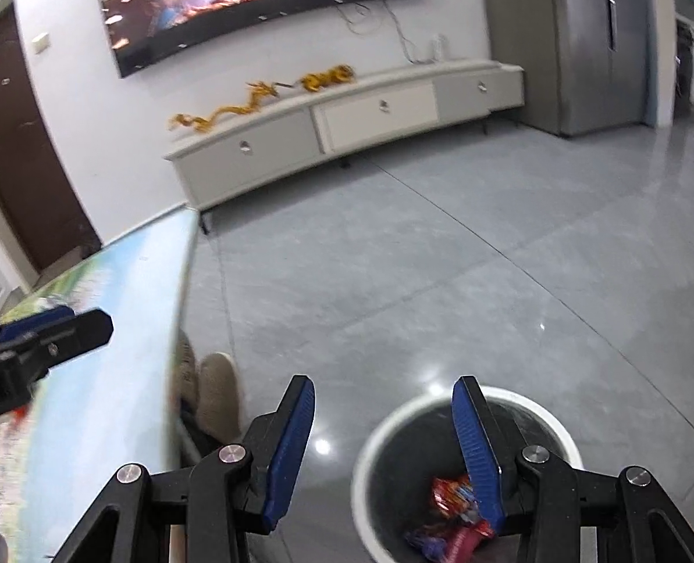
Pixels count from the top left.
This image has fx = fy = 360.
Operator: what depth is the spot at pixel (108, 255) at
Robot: 0.477 m.
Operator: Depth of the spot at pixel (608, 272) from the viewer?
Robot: 0.806 m.
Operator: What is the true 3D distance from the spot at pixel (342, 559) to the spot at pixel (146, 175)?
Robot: 1.753 m.
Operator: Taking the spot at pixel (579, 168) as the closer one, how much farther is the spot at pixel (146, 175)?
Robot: 0.237 m.
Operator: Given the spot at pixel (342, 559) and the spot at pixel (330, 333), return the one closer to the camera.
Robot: The spot at pixel (342, 559).
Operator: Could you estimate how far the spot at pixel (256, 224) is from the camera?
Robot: 1.454 m.
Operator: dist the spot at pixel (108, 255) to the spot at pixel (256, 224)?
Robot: 0.996 m.
